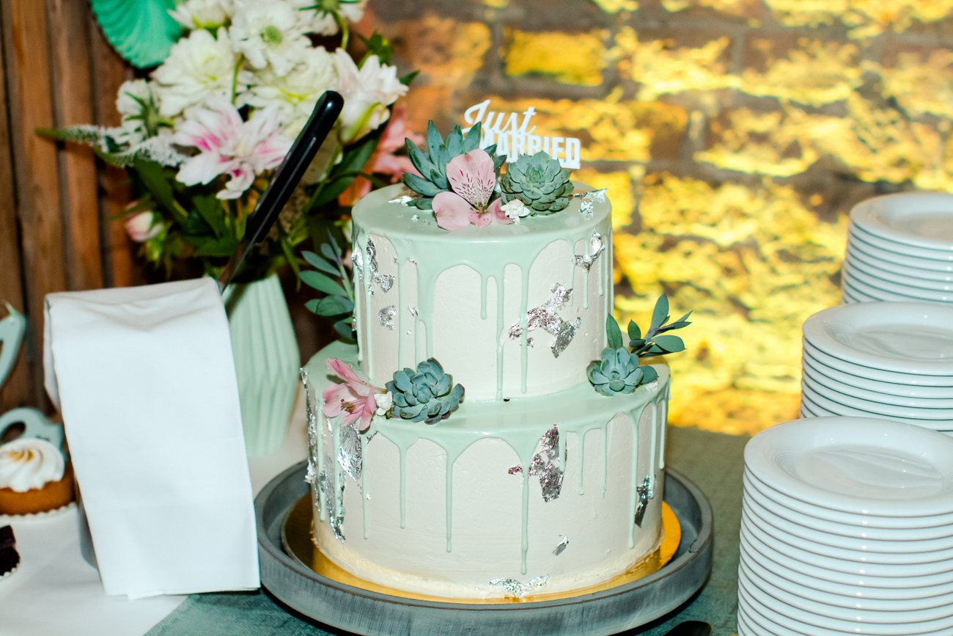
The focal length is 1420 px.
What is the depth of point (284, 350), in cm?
116.3
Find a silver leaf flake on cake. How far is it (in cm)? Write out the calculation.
Location: (549, 464)
Opposite edges: (548, 501), (553, 425)
Span in pixels = √((553 − 548)² + (501 − 425)²) = 76 px
Real span ≈ 4.9 cm
Depth = focal length × real span / span in pixels = 1420 × 4.9 / 76 = 91.6 cm
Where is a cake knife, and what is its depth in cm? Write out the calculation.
Location: (285, 180)
Opposite edges: (218, 289), (336, 92)
Span in pixels = √((336 − 218)² + (289 − 92)²) = 230 px
Real span ≈ 15.5 cm
Depth = focal length × real span / span in pixels = 1420 × 15.5 / 230 = 95.7 cm
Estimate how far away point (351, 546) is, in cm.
95.6
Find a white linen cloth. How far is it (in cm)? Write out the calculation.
Location: (155, 435)
Opposite edges: (121, 289), (193, 592)
Span in pixels = √((193 − 121)² + (592 − 289)²) = 311 px
Real span ≈ 20.2 cm
Depth = focal length × real span / span in pixels = 1420 × 20.2 / 311 = 92.2 cm
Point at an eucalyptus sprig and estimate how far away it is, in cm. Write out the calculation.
Location: (330, 287)
Opposite edges: (328, 232), (346, 340)
Span in pixels = √((346 − 328)² + (340 − 232)²) = 109 px
Real span ≈ 7.6 cm
Depth = focal length × real span / span in pixels = 1420 × 7.6 / 109 = 99.0 cm
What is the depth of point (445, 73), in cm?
155.1
